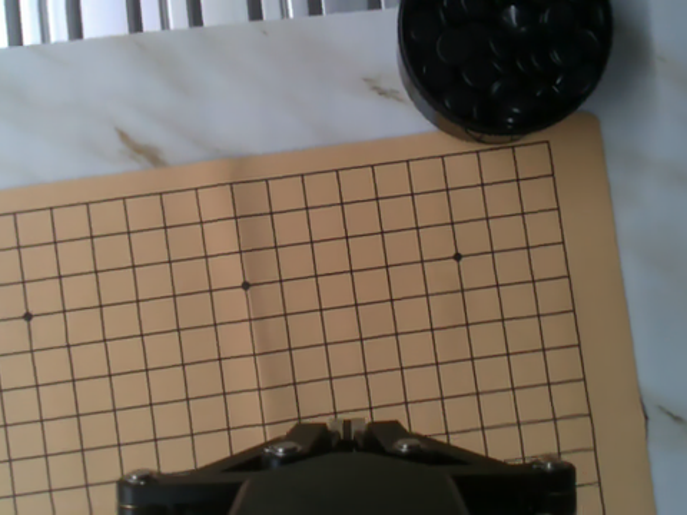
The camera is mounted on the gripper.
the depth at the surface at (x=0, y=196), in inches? 16.9 inches.
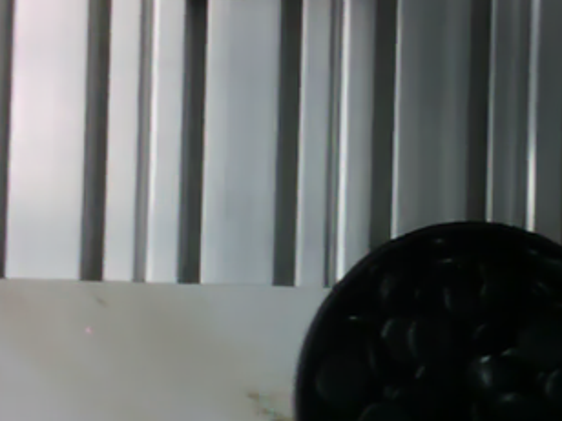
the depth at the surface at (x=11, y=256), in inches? 13.9 inches.
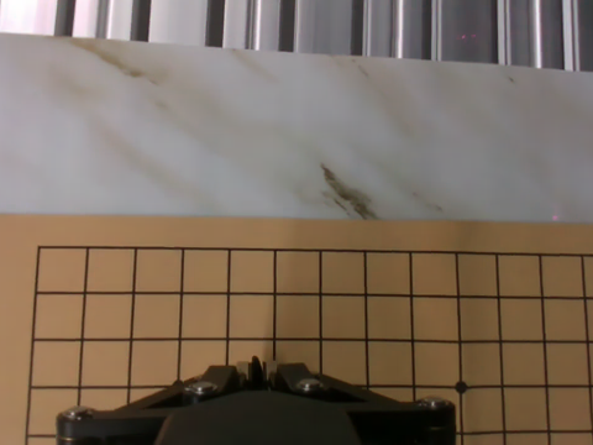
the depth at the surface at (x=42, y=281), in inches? 10.6 inches.
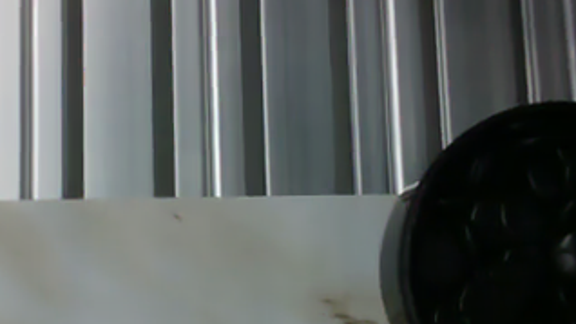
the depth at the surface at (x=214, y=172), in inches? 14.0 inches.
